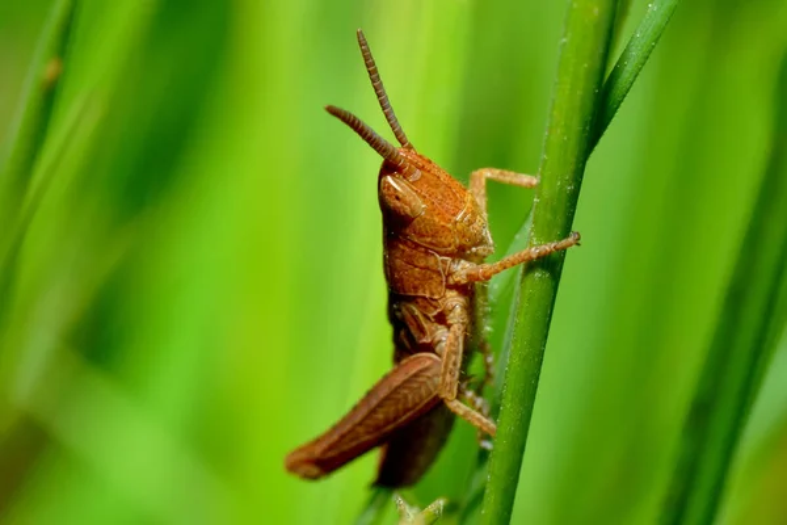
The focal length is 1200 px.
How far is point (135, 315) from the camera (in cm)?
5.0
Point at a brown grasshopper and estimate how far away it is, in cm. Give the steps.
Location: (420, 310)
Opposite edges: (365, 38), (396, 483)
Apparent size = √((396 - 365)² + (483 - 38)²) = 446 px
Physical size ≈ 1.7 cm
Depth = focal length · physical size / apparent size = 1200 · 1.7 / 446 = 4.6 cm
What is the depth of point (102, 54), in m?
0.042
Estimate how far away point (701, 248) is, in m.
0.046
